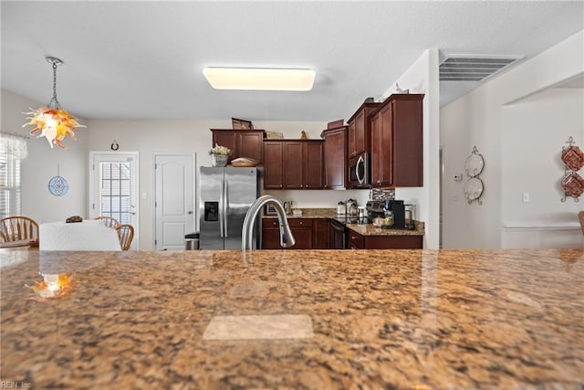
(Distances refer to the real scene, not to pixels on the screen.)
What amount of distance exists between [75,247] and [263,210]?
3.32 metres

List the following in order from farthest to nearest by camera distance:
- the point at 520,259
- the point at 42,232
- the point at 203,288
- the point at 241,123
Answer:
the point at 241,123 > the point at 42,232 > the point at 520,259 > the point at 203,288

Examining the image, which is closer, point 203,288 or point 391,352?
point 391,352

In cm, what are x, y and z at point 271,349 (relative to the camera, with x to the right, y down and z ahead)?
(-2, 19, 34)

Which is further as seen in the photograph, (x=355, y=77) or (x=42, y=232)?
(x=355, y=77)

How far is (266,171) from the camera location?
16.3 ft

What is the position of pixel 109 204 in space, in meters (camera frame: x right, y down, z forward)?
(-3.39, 0.17, 5.34)

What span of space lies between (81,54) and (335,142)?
3.43 meters

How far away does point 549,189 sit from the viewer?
3.35 meters

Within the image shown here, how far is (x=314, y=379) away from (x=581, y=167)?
4.49 metres

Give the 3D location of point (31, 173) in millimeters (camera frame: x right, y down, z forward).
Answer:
(-3739, -314, 4121)

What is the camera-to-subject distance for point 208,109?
4.62 m

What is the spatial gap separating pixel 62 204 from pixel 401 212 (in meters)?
5.21

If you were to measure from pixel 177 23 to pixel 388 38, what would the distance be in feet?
5.79

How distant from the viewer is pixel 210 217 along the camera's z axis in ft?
14.3

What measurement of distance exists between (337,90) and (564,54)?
221 centimetres

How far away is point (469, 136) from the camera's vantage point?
3875 mm

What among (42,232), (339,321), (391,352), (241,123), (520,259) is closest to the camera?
(391,352)

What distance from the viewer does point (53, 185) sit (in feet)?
14.9

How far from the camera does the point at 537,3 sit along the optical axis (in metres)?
2.06

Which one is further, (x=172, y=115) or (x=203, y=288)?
(x=172, y=115)

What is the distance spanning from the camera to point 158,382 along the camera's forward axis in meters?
0.29

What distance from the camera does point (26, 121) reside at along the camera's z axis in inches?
159
